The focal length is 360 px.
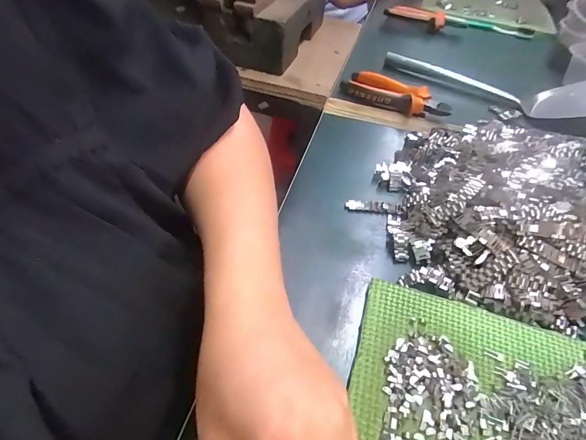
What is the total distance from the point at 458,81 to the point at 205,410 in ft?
1.865

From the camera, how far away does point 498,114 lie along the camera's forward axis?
1.620 ft

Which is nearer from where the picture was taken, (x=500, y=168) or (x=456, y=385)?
(x=456, y=385)

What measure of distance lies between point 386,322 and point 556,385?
122 millimetres

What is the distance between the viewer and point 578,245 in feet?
1.014

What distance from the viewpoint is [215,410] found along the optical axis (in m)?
0.167

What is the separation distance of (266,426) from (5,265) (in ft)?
0.424

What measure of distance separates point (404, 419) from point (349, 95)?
418 mm

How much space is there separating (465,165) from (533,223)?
0.092 m

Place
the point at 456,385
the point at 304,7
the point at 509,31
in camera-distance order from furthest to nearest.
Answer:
the point at 509,31 → the point at 304,7 → the point at 456,385

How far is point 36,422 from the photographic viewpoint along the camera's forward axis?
0.436ft

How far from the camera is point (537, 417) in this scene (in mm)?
232

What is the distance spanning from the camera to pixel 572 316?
294 mm

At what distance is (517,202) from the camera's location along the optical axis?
0.318 meters

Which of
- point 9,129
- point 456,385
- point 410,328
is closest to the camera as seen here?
point 9,129

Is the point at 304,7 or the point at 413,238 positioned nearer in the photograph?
the point at 413,238

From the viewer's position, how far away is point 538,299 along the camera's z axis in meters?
0.291

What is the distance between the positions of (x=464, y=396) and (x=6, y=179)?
287 millimetres

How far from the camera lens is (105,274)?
175 millimetres

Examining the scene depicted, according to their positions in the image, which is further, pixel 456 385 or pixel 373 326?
pixel 373 326

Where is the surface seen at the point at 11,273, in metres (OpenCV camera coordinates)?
(-0.120, 0.023, 0.151)

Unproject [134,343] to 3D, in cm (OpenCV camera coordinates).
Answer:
(-7.9, 6.1, 17.7)

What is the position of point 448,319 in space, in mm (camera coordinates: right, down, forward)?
(122, 78, 280)
